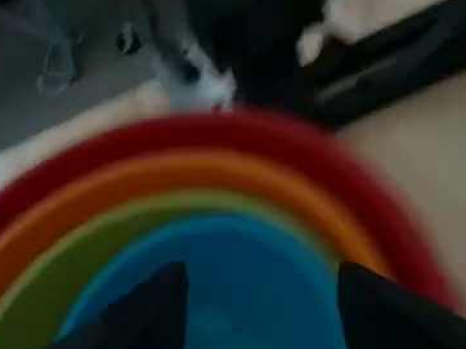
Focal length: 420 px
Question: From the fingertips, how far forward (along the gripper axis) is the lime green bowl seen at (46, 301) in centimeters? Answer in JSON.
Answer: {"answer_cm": 8.7}

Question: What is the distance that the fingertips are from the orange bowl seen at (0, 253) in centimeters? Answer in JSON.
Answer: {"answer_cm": 16.3}

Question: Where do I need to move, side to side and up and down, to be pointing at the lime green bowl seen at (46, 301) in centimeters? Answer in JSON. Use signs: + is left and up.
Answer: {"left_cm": 10.7, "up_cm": -6.2}

